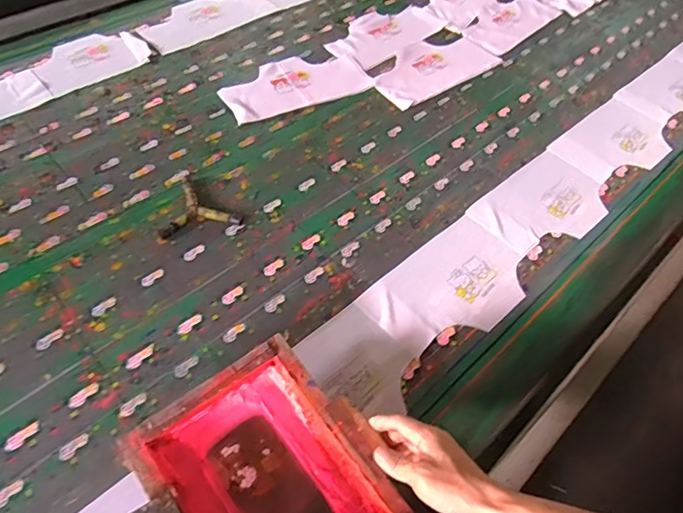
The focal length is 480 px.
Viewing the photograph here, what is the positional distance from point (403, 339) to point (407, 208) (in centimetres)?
24.9

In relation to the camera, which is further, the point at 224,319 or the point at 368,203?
the point at 368,203

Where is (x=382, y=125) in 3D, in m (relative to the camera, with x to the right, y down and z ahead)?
(0.081, -0.260, 0.948)

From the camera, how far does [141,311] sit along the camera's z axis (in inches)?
26.70

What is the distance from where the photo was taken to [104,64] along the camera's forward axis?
101.2 centimetres

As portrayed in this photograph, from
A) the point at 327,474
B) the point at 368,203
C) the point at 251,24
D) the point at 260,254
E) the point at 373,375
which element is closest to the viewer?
the point at 327,474

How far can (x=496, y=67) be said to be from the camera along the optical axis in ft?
3.56

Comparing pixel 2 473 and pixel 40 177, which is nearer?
pixel 2 473

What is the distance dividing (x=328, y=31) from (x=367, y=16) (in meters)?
0.11

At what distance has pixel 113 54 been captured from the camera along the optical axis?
103.5 centimetres

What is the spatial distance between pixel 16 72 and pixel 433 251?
92.6 cm

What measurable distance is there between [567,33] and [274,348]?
1095 millimetres

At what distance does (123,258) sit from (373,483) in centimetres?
48.9

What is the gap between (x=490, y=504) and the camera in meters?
0.43

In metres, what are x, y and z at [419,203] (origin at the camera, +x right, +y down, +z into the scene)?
(0.135, -0.091, 0.832)

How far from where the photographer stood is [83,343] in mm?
647

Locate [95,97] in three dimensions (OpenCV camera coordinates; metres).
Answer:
(-0.488, -0.316, 0.953)

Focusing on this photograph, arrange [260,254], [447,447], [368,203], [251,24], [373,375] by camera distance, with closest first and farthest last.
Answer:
[447,447] → [373,375] → [260,254] → [368,203] → [251,24]

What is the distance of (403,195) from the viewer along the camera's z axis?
0.85m

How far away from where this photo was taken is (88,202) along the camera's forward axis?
79.4cm

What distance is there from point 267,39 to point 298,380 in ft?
2.80

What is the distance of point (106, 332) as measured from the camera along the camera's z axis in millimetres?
658

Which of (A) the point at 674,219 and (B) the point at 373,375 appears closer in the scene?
(B) the point at 373,375
